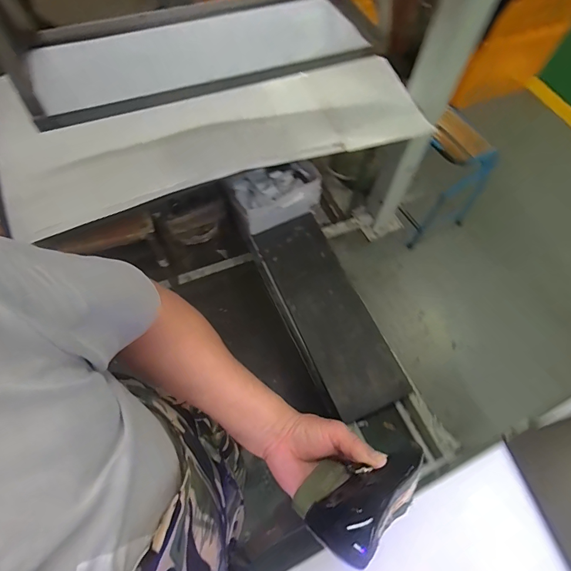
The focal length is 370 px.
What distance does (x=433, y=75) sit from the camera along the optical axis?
3.866 feet

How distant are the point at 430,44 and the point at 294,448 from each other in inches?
48.50

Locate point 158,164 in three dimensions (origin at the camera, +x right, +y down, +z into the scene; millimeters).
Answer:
(-368, -351, 1072)

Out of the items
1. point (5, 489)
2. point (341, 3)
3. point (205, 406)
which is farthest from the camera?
point (341, 3)

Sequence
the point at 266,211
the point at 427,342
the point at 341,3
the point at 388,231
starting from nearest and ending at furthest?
the point at 341,3
the point at 266,211
the point at 427,342
the point at 388,231

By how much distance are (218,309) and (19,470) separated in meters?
1.441

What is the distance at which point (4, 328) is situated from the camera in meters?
0.166

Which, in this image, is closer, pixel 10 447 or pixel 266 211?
pixel 10 447

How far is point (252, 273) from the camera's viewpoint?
1627mm

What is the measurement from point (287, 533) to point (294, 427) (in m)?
1.079

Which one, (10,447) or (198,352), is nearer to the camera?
(10,447)

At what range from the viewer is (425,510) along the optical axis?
2.060 feet

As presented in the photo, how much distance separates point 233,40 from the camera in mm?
1040

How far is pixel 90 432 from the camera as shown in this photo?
20.9cm

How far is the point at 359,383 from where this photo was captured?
119.8 centimetres

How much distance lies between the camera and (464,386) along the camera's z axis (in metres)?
1.495

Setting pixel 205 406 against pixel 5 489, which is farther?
pixel 205 406

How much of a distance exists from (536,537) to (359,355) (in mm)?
673

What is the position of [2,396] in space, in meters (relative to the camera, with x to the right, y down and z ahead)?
(-0.128, 0.050, 0.167)

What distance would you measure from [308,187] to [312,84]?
38.4 cm

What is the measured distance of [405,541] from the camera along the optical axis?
1.995 feet

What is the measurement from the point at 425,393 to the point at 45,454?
1600mm

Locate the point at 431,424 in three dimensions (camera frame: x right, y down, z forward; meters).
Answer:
(0.452, 0.430, 1.147)
